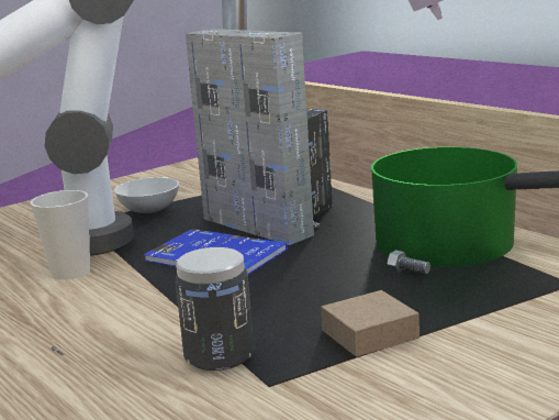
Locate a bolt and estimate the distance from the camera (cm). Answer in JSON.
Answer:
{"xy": [406, 263], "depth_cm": 113.7}

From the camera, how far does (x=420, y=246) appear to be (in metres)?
1.160

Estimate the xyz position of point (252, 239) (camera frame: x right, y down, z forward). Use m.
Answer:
(-0.041, 0.044, 1.283)

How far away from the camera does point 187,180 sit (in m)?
1.658

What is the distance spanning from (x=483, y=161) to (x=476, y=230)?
17.3 cm

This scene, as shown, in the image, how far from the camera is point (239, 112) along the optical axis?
1.275 m

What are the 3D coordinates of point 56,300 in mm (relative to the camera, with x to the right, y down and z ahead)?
(-300, 122, 1140)

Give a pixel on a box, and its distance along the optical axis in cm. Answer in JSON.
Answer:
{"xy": [252, 131], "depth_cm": 126.6}

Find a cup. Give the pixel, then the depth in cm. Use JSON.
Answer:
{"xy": [64, 232], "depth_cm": 117.9}

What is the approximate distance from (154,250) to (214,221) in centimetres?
15.8

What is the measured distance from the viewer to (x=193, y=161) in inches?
70.87

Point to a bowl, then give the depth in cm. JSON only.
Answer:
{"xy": [144, 189], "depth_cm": 153.1}

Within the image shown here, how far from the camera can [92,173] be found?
1.277 m

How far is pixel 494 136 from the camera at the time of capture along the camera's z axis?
1.496 m

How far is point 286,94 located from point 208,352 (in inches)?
17.50

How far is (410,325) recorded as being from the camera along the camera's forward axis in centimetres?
95.5

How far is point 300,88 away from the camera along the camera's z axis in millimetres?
1229

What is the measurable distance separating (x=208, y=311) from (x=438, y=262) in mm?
391
